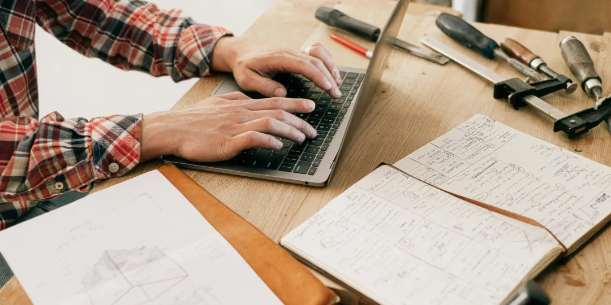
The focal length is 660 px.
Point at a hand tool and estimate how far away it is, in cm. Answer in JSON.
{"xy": [373, 33], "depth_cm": 116.8}
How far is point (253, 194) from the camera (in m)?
0.849
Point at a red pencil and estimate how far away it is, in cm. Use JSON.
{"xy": [352, 45], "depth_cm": 116.3}
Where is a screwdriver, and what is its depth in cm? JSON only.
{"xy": [480, 43], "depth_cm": 109.4}
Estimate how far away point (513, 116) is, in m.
0.956
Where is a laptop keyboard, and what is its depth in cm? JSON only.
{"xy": [317, 119], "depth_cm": 95.4}
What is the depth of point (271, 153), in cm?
89.8
